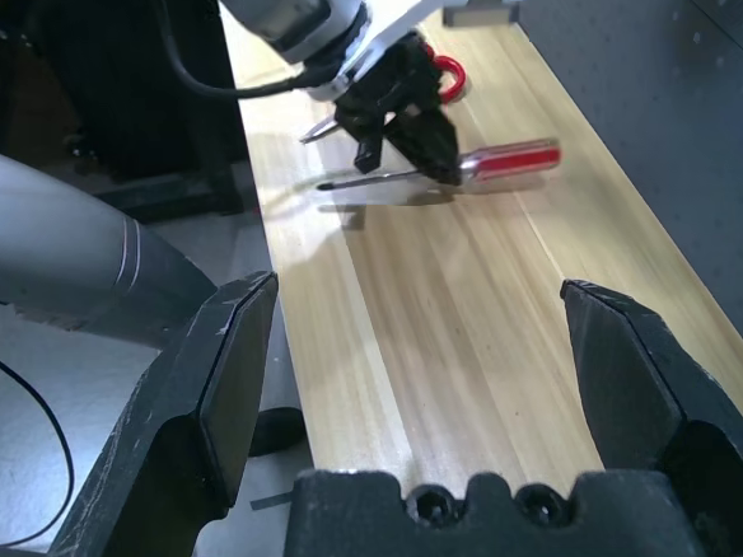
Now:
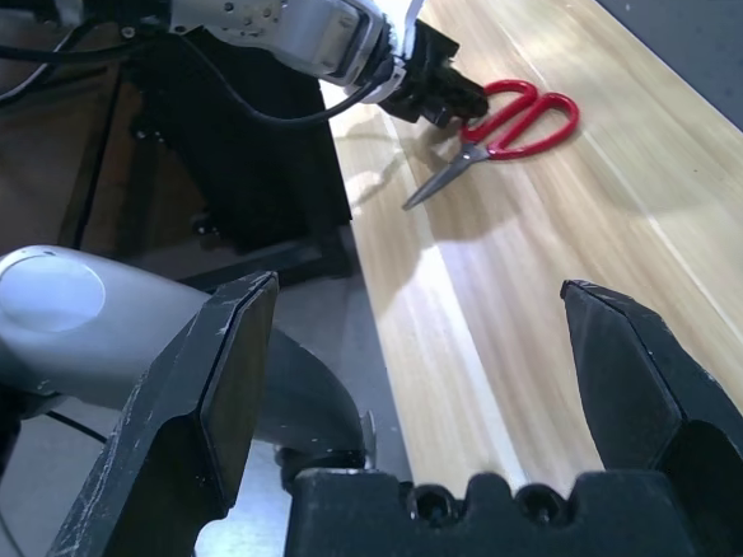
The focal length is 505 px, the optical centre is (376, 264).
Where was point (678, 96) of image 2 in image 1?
[540, 66]
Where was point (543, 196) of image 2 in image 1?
hidden
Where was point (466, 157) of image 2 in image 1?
hidden
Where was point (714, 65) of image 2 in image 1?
[568, 44]
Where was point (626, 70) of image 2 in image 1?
[502, 38]
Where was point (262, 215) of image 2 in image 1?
[147, 142]
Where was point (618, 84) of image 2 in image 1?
[494, 49]
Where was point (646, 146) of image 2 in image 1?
[510, 106]
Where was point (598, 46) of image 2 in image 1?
hidden
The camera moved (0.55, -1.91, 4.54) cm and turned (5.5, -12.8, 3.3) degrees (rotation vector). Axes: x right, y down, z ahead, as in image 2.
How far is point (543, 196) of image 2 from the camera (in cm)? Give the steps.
Match in image 1: hidden, so can't triangulate
Estimated depth ≈ 35.6 cm
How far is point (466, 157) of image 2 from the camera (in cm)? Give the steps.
Match in image 1: hidden, so can't triangulate
Estimated depth ≈ 38.8 cm
